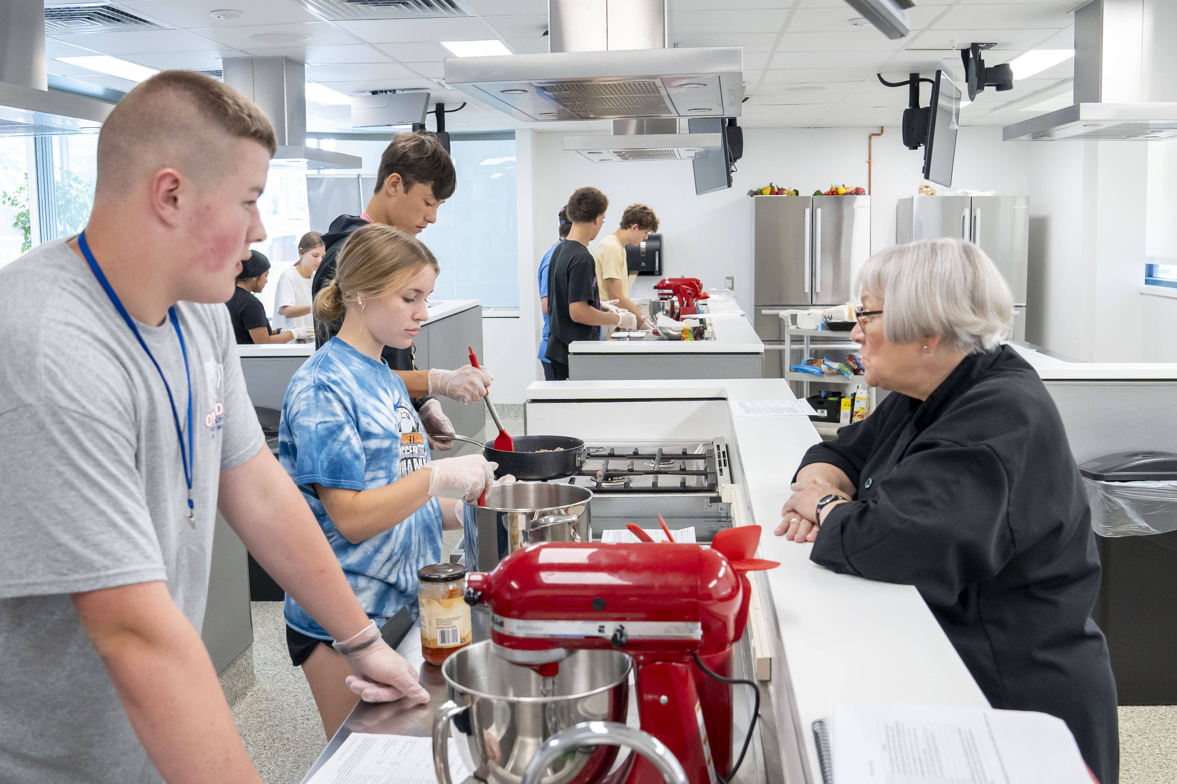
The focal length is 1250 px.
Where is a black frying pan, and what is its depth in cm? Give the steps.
Location: (533, 456)
Edge pixels: (431, 436), (584, 460)
Apparent span = √((584 − 431)² + (460 − 436)²) = 155 px
Physical span ≈ 30.2 cm
Distance from the camera = focal length × physical span ÷ apparent span = 1250 × 30.2 ÷ 155 = 243.5 cm
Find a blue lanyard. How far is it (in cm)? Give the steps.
Location: (160, 370)
Edge pixels: (85, 232), (196, 526)
Apparent span = √((196 − 85)² + (526 − 232)²) = 314 px
Physical span ≈ 42.7 cm
Distance from the camera = focal length × physical span ÷ apparent span = 1250 × 42.7 ÷ 314 = 170.0 cm
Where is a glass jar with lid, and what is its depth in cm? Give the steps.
Location: (443, 610)
Edge pixels: (442, 563), (443, 661)
Apparent span = √((443 − 442)² + (661 − 563)²) = 98 px
Physical span ≈ 14.9 cm
Distance from the camera = focal length × physical span ÷ apparent span = 1250 × 14.9 ÷ 98 = 190.1 cm
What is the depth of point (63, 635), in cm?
161.3
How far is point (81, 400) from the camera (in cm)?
148.7
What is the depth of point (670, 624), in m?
1.46
